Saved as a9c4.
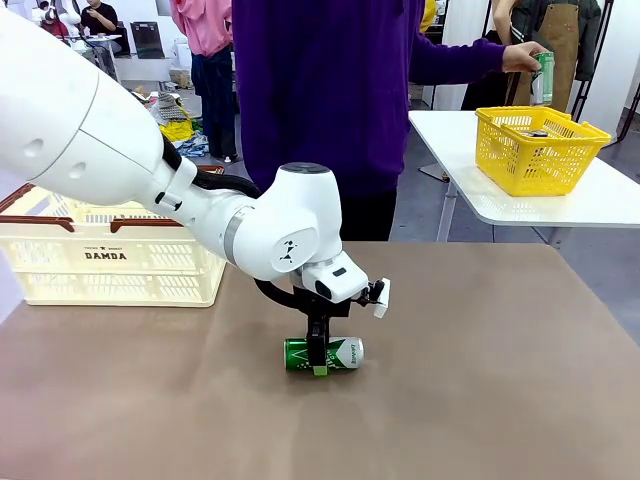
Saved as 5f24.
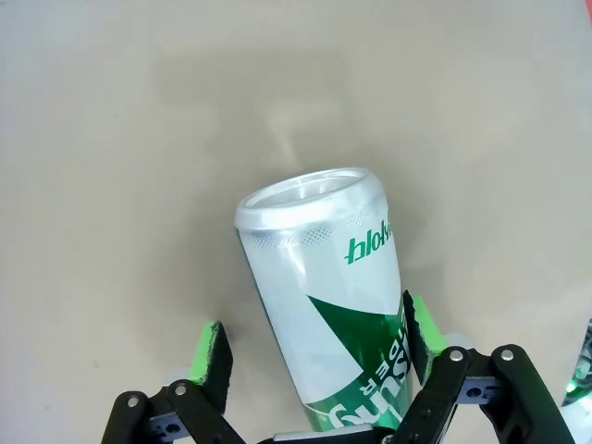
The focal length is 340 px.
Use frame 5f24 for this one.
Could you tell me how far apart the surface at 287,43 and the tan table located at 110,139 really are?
approx. 0.081 metres
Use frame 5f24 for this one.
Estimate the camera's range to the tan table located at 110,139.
approx. 0.120 metres
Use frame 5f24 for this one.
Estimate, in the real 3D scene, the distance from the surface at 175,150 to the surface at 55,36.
approx. 0.083 metres
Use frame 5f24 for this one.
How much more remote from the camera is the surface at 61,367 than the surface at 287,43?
approx. 0.031 metres
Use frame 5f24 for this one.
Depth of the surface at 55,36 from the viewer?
approx. 0.103 metres
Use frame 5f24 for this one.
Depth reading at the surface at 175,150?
approx. 0.125 metres
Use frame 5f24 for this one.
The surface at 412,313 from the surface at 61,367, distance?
approx. 0.191 metres
